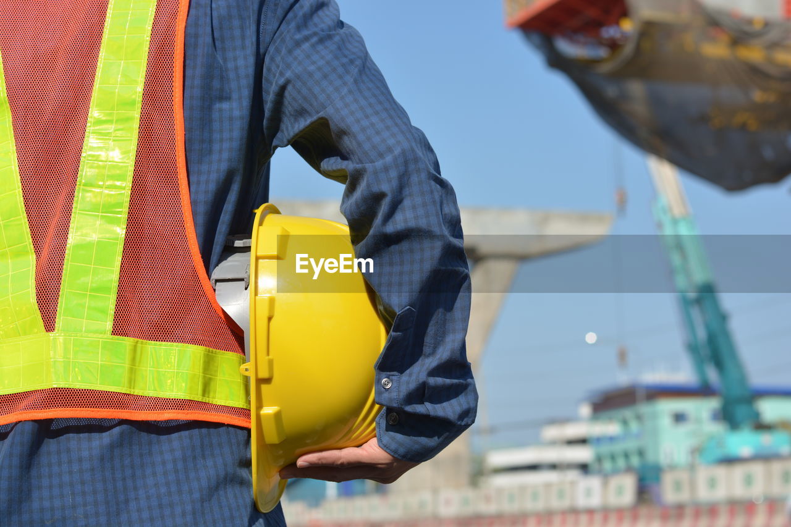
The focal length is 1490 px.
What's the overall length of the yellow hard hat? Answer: about 0.28 meters
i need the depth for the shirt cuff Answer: about 1.42 meters
